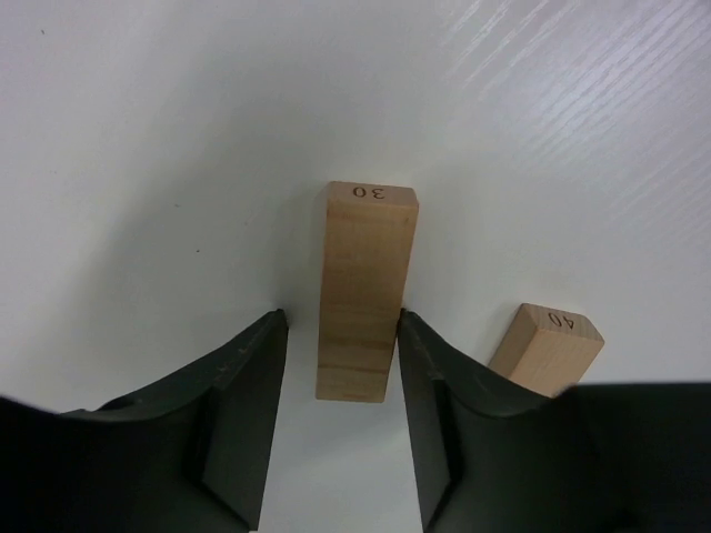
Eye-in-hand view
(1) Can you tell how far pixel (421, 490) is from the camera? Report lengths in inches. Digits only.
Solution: 4.0
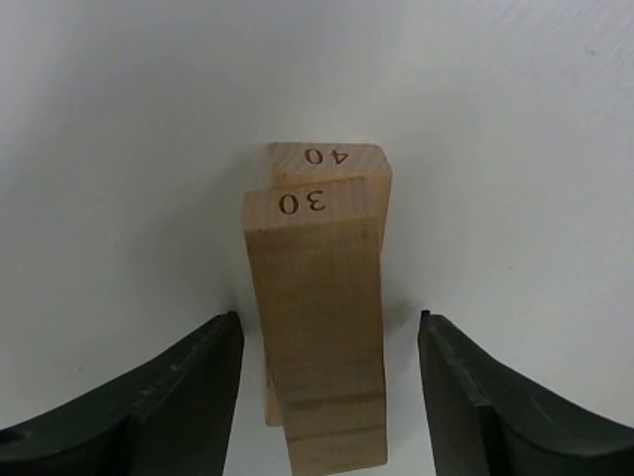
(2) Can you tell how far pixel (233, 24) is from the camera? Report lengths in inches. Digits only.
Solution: 4.4
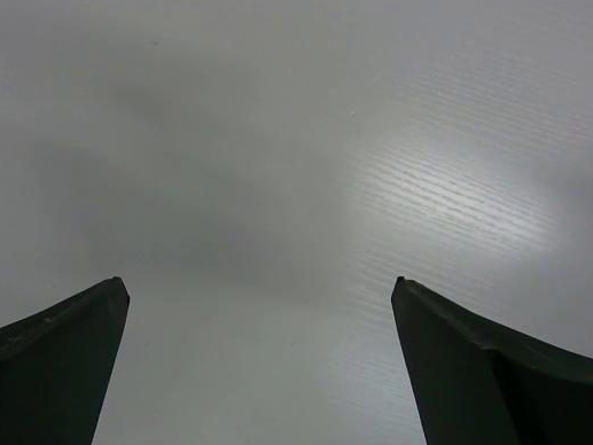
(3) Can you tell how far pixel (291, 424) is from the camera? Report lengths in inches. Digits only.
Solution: 11.1
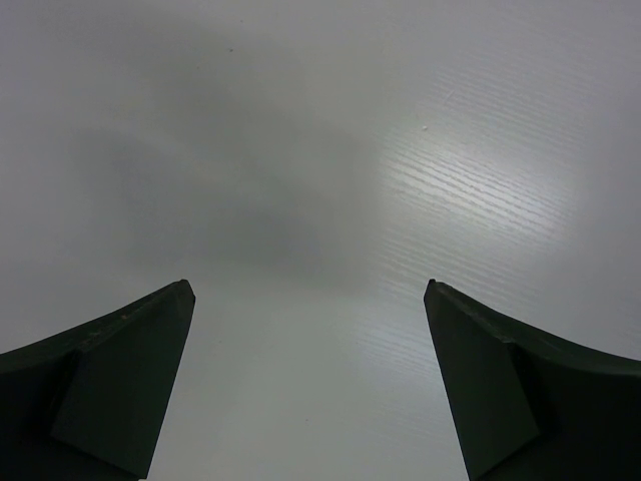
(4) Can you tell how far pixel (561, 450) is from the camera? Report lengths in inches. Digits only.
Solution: 2.6
